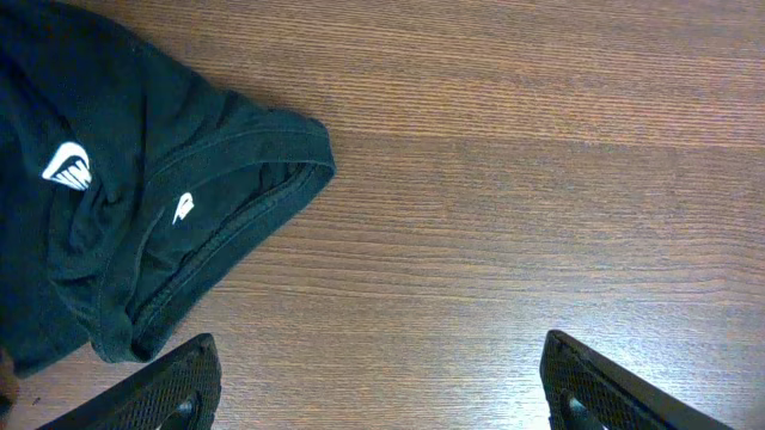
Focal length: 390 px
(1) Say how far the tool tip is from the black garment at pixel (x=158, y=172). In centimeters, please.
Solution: 17.2 centimeters
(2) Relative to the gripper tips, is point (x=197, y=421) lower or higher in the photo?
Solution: lower
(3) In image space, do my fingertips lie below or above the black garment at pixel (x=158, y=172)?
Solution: below
